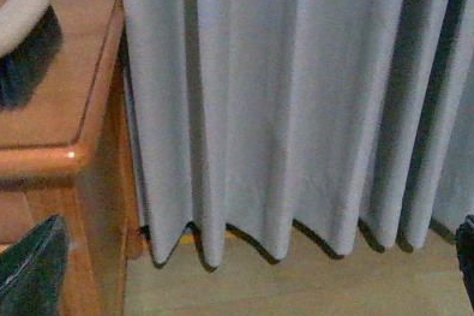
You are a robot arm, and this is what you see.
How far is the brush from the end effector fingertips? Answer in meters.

0.378 meters.

